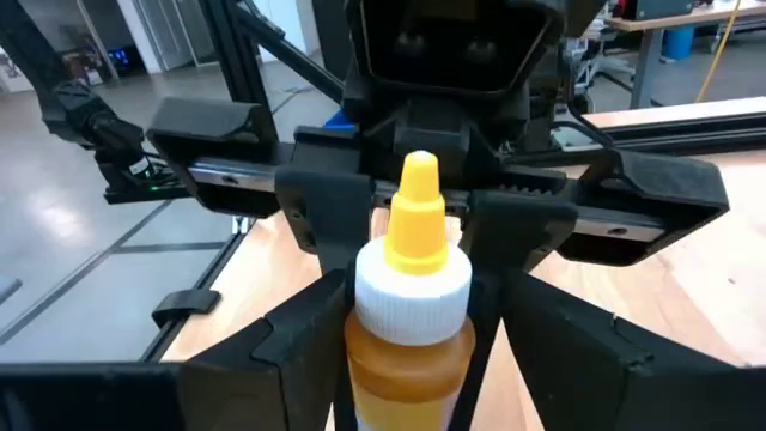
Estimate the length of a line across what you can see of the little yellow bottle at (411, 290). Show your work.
True size: about 2.7 cm
Edge pixels: (356, 290), (469, 290)
Apparent size = 469 - 356 = 113 px
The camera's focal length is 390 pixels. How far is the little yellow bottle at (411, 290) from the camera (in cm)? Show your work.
Distance from the camera = focal length * true size / apparent size = 390 * 2.7 / 113 = 9.3 cm
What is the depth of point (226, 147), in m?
0.132
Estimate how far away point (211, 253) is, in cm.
202.8
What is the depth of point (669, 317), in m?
0.281
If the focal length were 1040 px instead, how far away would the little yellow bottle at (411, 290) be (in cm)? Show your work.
Distance from the camera = focal length * true size / apparent size = 1040 * 2.7 / 113 = 24.8 cm
